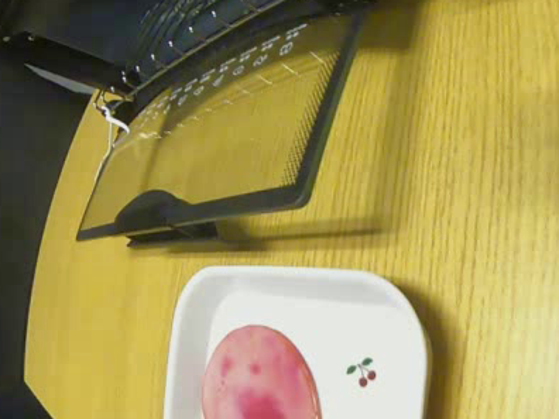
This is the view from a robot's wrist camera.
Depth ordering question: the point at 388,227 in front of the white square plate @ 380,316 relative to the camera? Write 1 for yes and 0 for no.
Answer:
0
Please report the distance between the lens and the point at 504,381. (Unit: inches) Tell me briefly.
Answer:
The camera is separated from the point at 504,381 by 4.5in.
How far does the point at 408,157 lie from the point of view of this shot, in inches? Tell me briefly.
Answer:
In camera coordinates, the point at 408,157 has a depth of 6.9in.
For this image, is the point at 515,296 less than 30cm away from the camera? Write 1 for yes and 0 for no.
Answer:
1
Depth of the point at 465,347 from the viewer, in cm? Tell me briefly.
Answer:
The z-distance from the camera to the point at 465,347 is 12.8cm.
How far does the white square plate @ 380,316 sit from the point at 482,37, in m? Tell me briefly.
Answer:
Taking depth into account, the point at 482,37 and the white square plate @ 380,316 are 0.139m apart.
